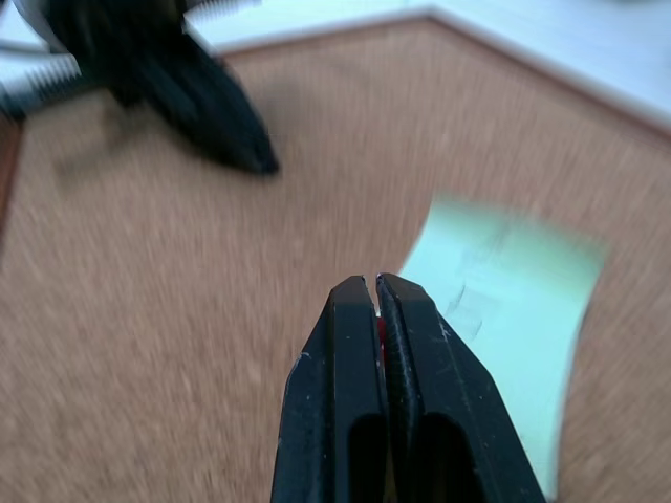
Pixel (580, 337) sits 0.113 metres from the camera.
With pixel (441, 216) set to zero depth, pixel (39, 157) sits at 0.037 metres.
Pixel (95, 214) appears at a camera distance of 0.157 metres.
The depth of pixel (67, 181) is 0.173 metres.
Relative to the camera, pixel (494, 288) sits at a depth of 0.125 metres.
